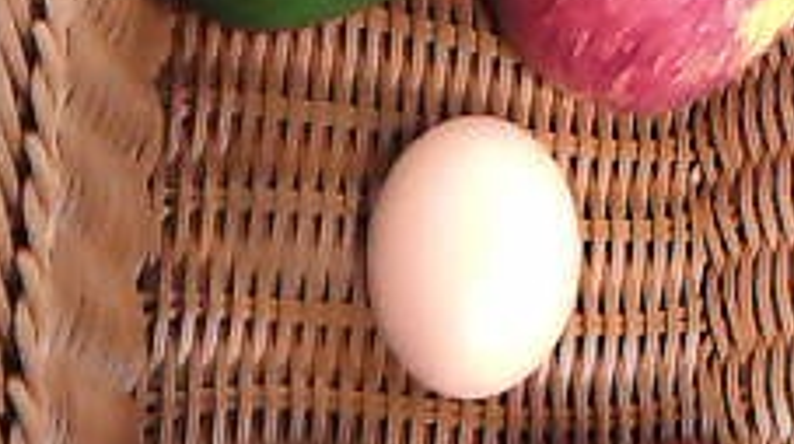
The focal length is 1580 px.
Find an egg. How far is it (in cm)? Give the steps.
Position in the image: (470, 232)
Endpoints: (473, 117), (473, 396)
Apparent size = 396 - 117 = 279 px
Real size: about 5.8 cm
Depth = focal length * real size / apparent size = 1580 * 5.8 / 279 = 32.8 cm
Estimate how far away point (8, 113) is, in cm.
27.3
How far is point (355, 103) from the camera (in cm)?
35.8
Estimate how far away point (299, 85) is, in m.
0.35
